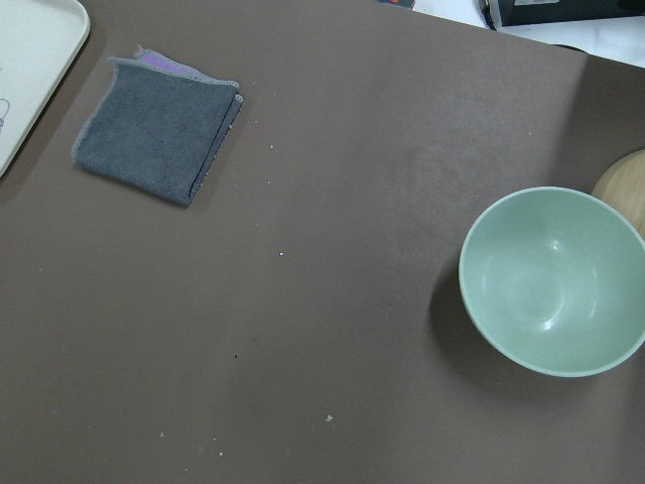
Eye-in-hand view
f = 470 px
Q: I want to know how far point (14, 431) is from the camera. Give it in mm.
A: 379 millimeters.
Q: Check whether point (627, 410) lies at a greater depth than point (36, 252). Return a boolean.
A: False
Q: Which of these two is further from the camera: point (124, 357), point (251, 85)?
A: Point (251, 85).
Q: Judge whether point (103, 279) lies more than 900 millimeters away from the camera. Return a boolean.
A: False
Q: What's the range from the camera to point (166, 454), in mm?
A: 366 millimeters.
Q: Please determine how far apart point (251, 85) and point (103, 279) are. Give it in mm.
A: 226 millimeters.
